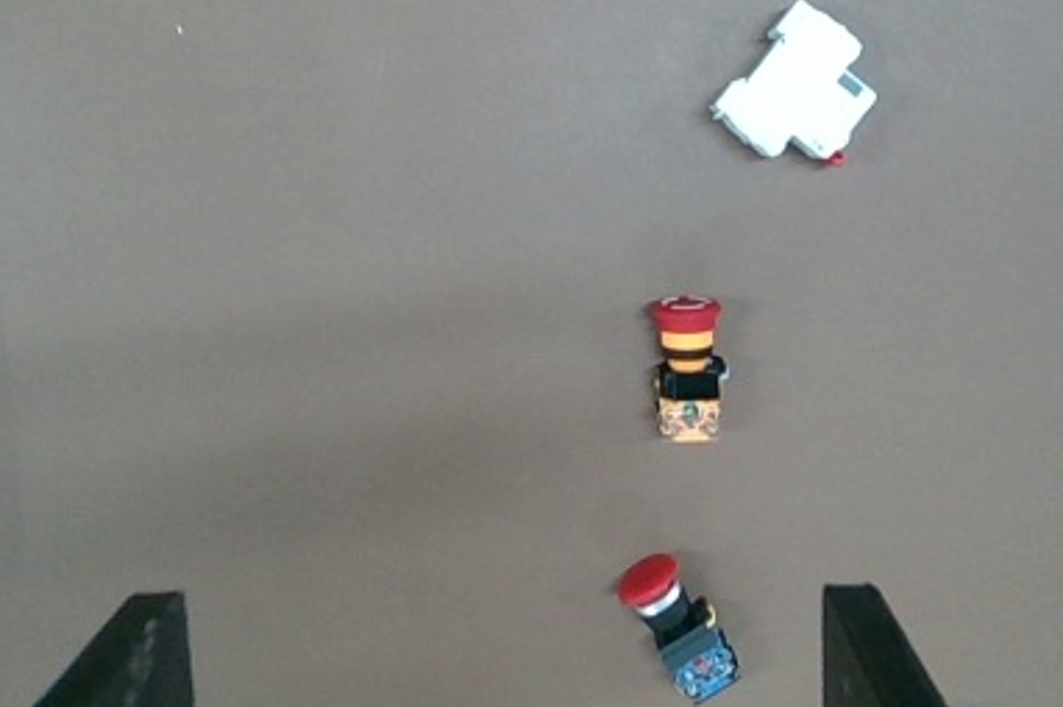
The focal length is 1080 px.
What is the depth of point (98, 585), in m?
0.634
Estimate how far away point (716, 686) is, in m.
0.605
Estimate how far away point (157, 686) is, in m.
0.138
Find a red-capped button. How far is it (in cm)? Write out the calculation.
Pixel: (655, 574)
Edge pixels: (626, 604), (673, 556)
Apparent size = sqrt((673 - 626)^2 + (604 - 556)^2) = 67 px
Real size ≈ 3.8 cm
Depth = focal length * real size / apparent size = 1080 * 3.8 / 67 = 61.3 cm
